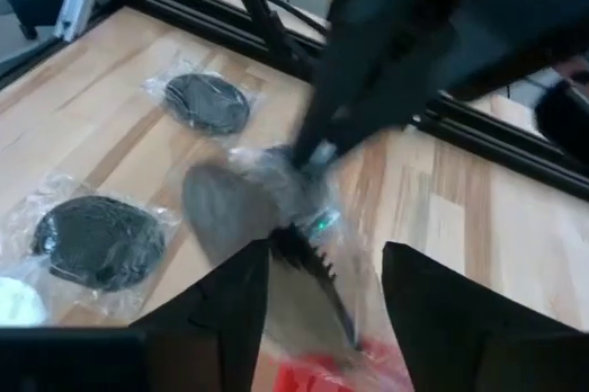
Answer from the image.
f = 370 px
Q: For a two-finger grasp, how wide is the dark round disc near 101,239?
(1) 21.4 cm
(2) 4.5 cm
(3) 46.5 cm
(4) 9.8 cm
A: 4
